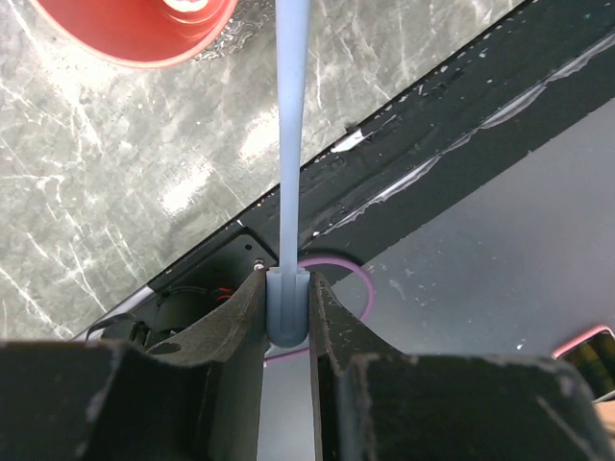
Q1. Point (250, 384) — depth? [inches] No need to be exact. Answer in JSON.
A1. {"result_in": 3}

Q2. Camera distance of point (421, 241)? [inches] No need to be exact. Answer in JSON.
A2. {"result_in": 15}

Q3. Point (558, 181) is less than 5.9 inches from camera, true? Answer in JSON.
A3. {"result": false}

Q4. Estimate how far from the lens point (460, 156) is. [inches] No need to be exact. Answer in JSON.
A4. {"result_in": 13}

